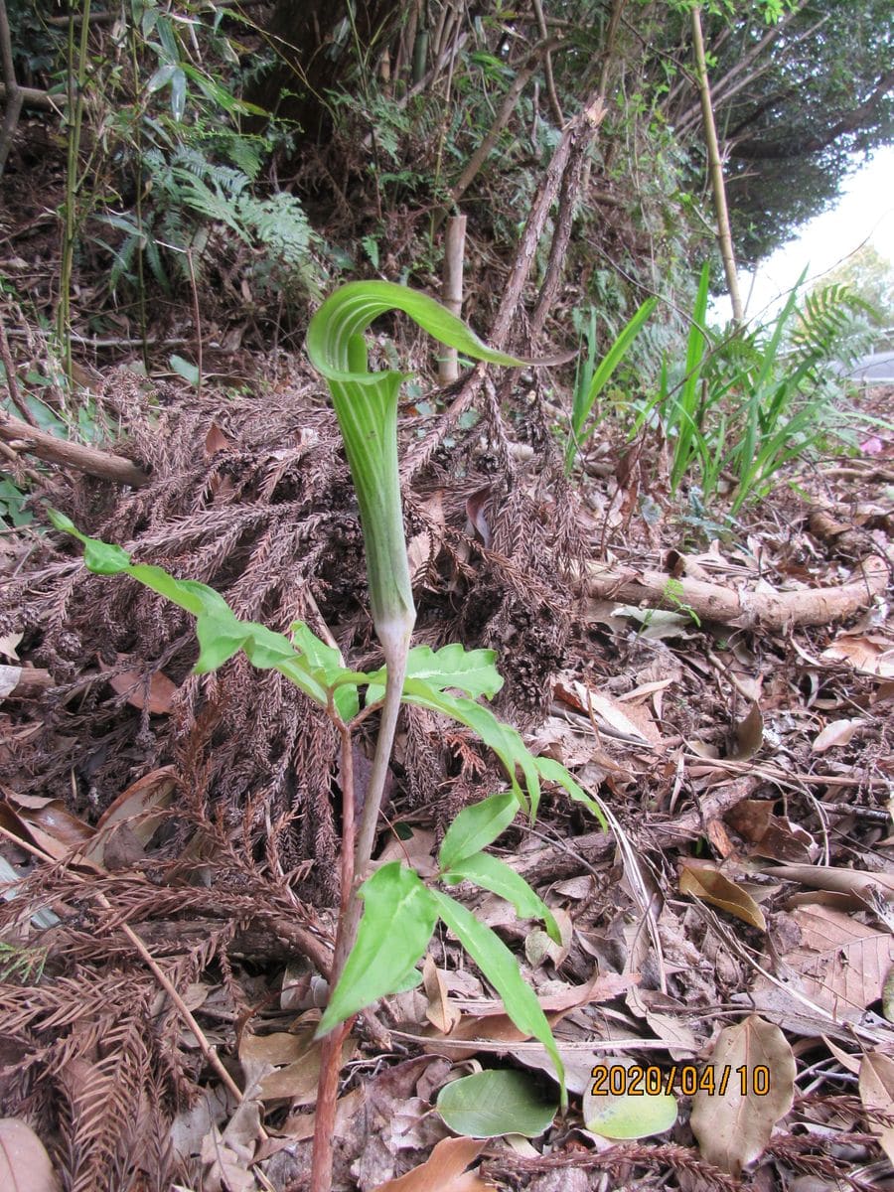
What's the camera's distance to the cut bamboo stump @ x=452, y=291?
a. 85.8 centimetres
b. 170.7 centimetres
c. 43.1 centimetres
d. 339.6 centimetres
a
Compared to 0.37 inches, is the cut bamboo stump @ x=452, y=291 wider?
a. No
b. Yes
b
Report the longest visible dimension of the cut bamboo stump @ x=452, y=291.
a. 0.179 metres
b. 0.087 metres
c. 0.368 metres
a
